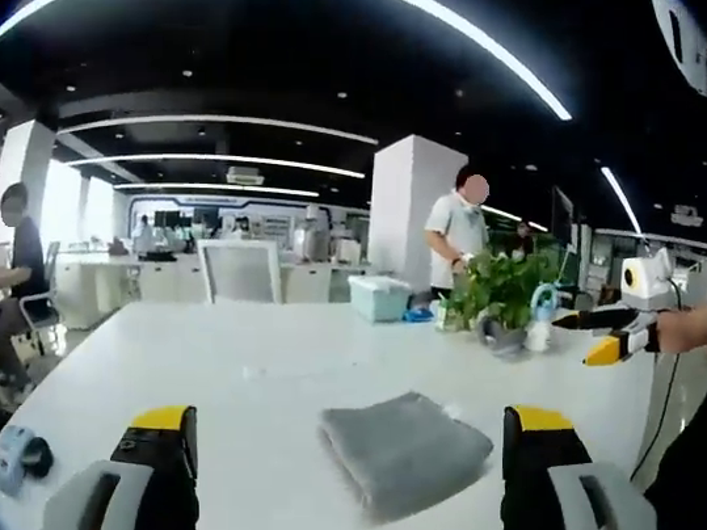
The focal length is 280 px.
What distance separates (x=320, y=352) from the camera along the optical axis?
647 mm

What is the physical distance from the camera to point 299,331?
78.7 centimetres

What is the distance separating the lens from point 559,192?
5.030 ft

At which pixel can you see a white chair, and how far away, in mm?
[242,269], 1222 mm

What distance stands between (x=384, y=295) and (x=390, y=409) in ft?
2.00

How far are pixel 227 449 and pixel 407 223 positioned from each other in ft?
11.12

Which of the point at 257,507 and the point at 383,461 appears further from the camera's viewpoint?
the point at 383,461

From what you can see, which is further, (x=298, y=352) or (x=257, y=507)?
(x=298, y=352)

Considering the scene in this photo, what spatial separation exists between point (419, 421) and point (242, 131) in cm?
456.5

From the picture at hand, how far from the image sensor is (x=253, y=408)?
37.7 centimetres

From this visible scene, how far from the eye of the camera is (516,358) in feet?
2.09

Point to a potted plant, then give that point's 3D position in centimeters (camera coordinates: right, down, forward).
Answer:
[497, 286], at (43.5, 6.0, 75.9)

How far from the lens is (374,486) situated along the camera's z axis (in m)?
0.22

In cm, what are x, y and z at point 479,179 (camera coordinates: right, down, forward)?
(82.8, -58.2, 165.2)

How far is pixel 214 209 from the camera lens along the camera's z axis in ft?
17.61

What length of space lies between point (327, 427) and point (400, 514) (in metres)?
0.15

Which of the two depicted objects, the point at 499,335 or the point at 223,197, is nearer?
the point at 499,335

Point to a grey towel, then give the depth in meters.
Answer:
(403, 450), 0.272 meters

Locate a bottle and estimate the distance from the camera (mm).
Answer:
[539, 332], 667 mm

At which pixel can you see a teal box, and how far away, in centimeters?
(379, 297), 95.1 centimeters

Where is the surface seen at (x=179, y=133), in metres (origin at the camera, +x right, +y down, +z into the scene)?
(-2.807, -2.172, 3.473)

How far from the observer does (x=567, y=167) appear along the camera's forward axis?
10.246 ft

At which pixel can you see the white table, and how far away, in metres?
(215,385), 0.428 metres
